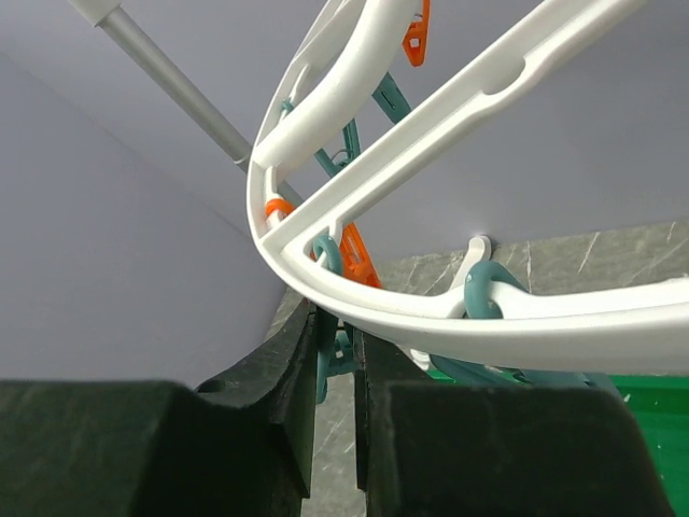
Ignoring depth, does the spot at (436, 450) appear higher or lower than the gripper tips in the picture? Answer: Lower
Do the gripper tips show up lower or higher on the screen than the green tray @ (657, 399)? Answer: Higher
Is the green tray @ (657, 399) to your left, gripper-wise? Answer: No
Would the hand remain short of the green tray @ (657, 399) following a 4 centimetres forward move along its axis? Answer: Yes
